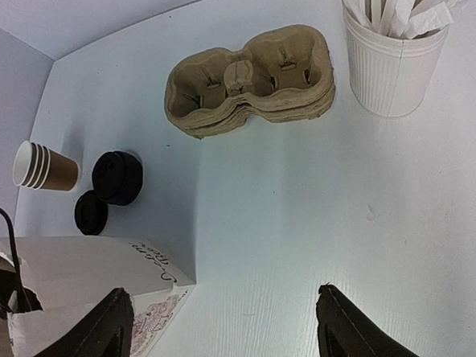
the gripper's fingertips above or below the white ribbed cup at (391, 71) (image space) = below
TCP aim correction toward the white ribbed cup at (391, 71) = 158 millimeters to the right and 70 millimeters up
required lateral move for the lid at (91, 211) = left
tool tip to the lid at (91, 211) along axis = 316 millimeters
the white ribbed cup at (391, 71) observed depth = 218 millimeters
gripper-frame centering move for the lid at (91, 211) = 241 millimeters to the left and 193 millimeters down
